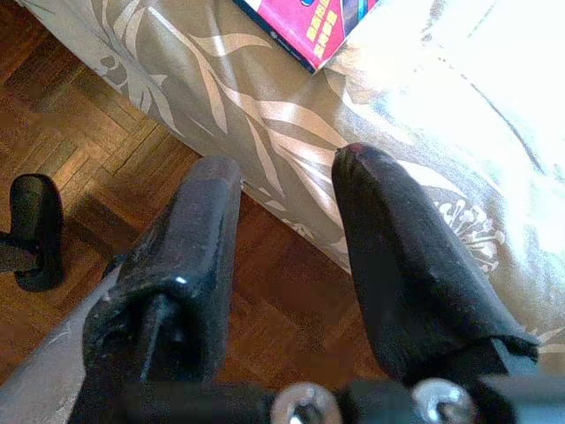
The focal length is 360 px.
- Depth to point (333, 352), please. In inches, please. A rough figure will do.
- Maybe 29 in.
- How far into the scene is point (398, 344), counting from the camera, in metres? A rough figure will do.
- Maybe 0.07 m.
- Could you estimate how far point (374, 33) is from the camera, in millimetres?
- Somewhere near 231 mm.
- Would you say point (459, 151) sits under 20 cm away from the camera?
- no
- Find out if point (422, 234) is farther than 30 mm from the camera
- yes
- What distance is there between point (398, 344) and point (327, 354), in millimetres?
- Around 717 mm, point to point.
